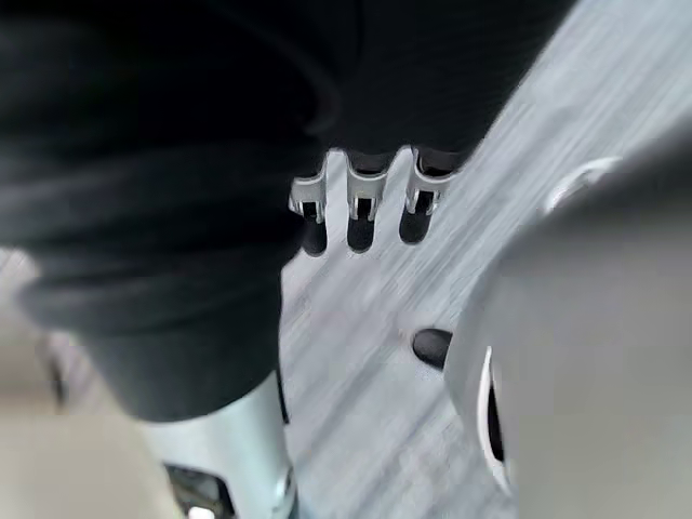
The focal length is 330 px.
Operator: What is the distance between the camera and the spot at pixel (75,208)?
Robot: 5 cm.
Operator: Does the spot at pixel (511,332) or the spot at pixel (631,344) sit farther from the camera?
Robot: The spot at pixel (511,332).
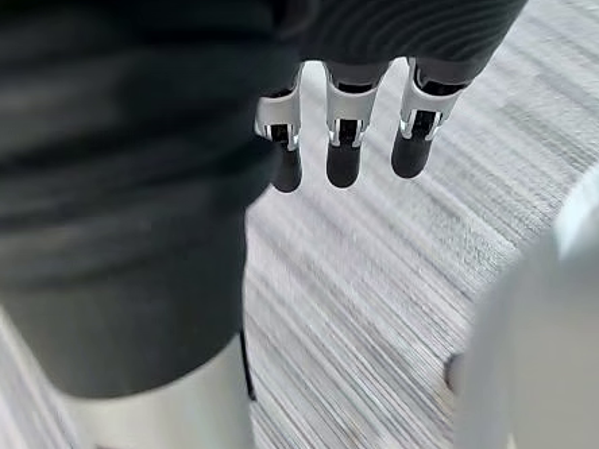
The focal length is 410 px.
Operator: What is the distance between the camera and the spot at pixel (197,344)?
Robot: 6 cm.
Operator: Does the spot at pixel (533,47) or the spot at pixel (201,411) sit farther from the camera?
Robot: The spot at pixel (533,47).
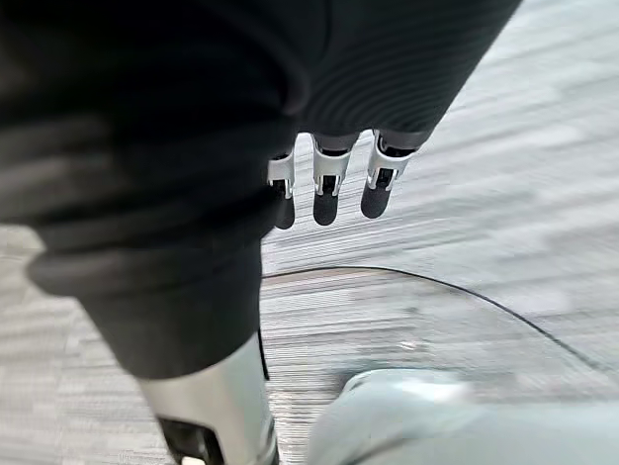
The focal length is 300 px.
Operator: What is the distance between the camera and the spot at pixel (400,253)?
Robot: 57 cm.
Operator: Does the spot at pixel (235,396) or the spot at pixel (432,277) sit farther from the camera?
Robot: The spot at pixel (432,277).
